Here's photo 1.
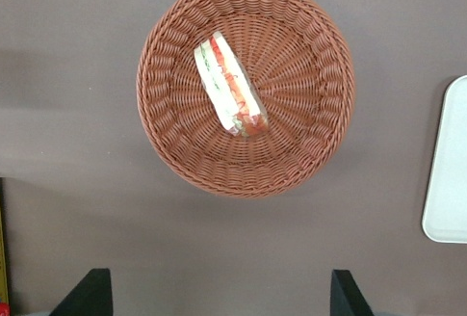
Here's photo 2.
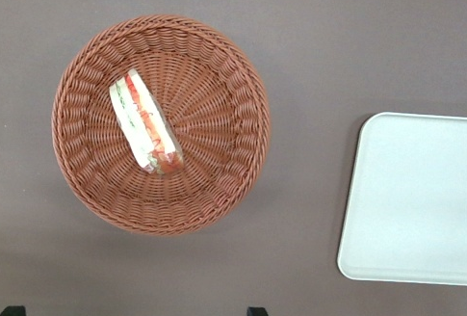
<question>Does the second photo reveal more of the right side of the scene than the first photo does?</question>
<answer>yes</answer>
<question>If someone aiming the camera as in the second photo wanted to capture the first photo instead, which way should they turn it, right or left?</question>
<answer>left</answer>
